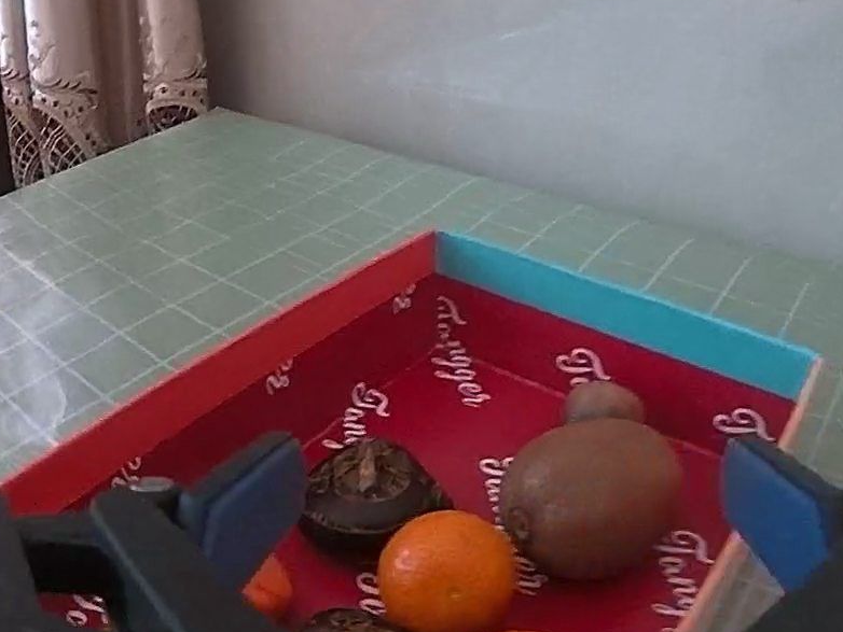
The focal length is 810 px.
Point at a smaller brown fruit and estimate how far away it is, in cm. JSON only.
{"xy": [603, 404], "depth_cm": 27.2}
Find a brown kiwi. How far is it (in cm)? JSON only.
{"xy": [592, 511], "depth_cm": 22.2}
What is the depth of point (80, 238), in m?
0.424
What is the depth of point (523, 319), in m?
0.321
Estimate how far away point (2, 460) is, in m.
0.260
